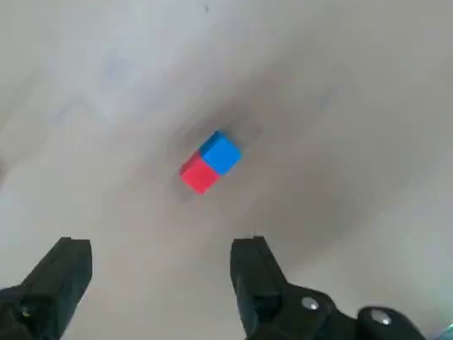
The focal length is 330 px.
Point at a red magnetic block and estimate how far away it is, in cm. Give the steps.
Location: (196, 172)
Opposite edges: (186, 161), (209, 186)
Span in pixels = √((209 - 186)² + (186 - 161)²) = 34 px
Real span ≈ 4.1 cm
Distance = focal length × real span / span in pixels = 330 × 4.1 / 34 = 39.8 cm
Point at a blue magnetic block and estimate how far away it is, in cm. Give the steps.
Location: (219, 151)
Opposite edges: (207, 140), (232, 165)
Span in pixels = √((232 - 207)² + (165 - 140)²) = 35 px
Real span ≈ 4.3 cm
Distance = focal length × real span / span in pixels = 330 × 4.3 / 35 = 40.5 cm
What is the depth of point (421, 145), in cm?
41.6
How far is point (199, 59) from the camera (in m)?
0.387
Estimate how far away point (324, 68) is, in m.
0.390
